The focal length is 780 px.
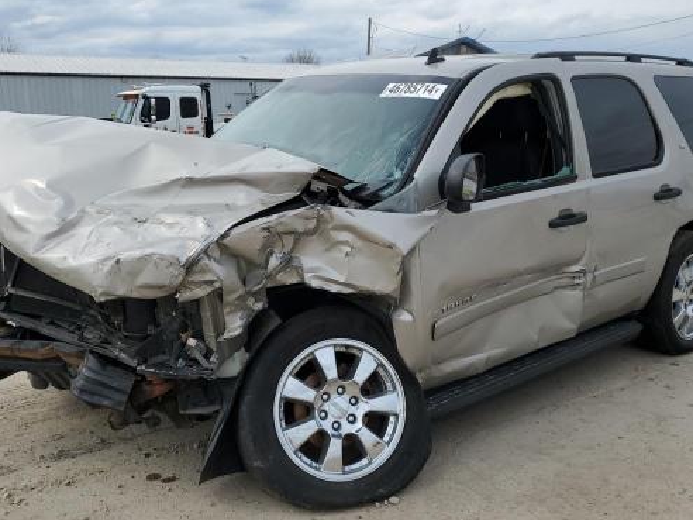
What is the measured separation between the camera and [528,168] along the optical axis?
13.8 ft

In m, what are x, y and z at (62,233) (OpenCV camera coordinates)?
(-1.06, -0.10, 2.94)

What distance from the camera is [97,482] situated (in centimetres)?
362

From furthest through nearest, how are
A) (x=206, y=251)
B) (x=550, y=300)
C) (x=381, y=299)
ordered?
(x=550, y=300) > (x=381, y=299) > (x=206, y=251)

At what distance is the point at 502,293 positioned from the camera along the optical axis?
3.84 metres

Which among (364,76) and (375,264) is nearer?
(375,264)

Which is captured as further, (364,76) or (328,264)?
(364,76)

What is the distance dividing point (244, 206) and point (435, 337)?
1.10 meters

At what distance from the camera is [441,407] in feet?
12.0

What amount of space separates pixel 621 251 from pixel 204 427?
8.37 ft

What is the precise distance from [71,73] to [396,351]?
31.1 meters

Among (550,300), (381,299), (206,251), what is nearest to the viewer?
(206,251)

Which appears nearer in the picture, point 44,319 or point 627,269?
point 44,319

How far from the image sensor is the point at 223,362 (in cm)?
309

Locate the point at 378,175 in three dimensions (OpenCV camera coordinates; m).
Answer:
(0.15, -0.40, 3.66)

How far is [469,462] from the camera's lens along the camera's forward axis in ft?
12.5

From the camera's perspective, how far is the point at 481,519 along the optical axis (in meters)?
3.30

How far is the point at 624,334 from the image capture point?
4752 mm

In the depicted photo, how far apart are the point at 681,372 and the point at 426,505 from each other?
2.49 m

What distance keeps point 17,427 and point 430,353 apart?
2.26 metres

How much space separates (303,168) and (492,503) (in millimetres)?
1663

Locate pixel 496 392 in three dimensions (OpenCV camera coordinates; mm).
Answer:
(742, 654, 3876)

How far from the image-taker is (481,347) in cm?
383
